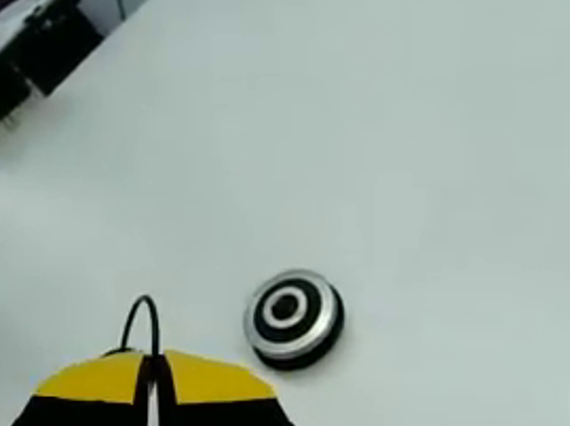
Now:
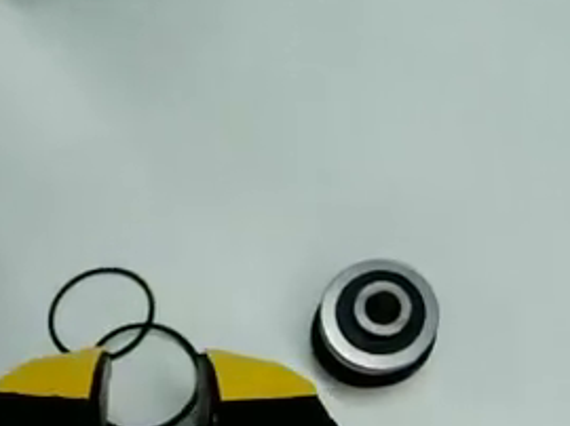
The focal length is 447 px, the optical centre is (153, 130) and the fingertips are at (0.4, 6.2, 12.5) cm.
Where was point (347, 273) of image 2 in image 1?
[259, 290]
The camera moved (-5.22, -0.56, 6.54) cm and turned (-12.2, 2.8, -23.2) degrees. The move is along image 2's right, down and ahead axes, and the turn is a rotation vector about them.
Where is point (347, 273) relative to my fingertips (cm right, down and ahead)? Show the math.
In image 1: (259, 290)
Lens distortion: too large to triangulate
Depth by eye: about 13.6 cm
Right of the camera: about 6.6 cm
Down from the camera: about 4.8 cm
From the fingertips = (right, down, depth) - fingertips = (6.6, 4.8, 13.6) - (0.4, 6.2, 12.5) = (6.2, -1.4, 1.1) cm
Between the fingers? no
